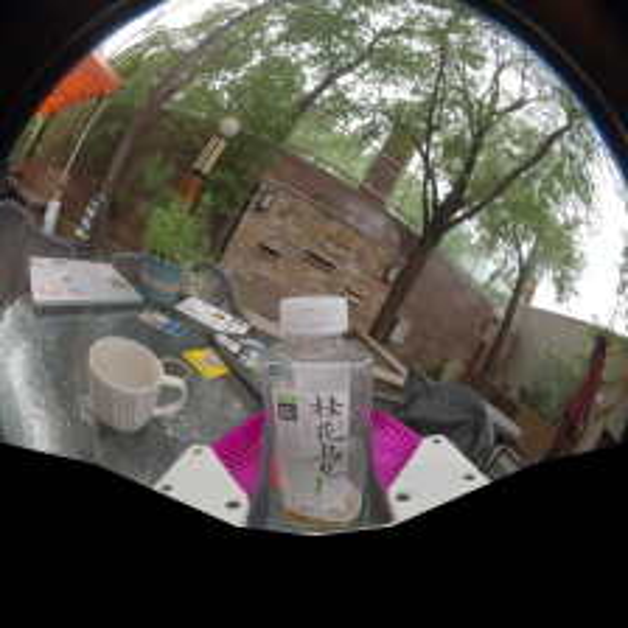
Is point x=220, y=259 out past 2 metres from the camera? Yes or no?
Yes

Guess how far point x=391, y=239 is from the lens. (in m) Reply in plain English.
The estimated depth of point x=391, y=239 from the camera is 3.63 metres.

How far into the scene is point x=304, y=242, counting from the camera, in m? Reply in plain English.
Along the camera's viewing axis, point x=304, y=242 is 3.33 metres out.

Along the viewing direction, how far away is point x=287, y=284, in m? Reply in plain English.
Point x=287, y=284 sits 3.46 metres from the camera.

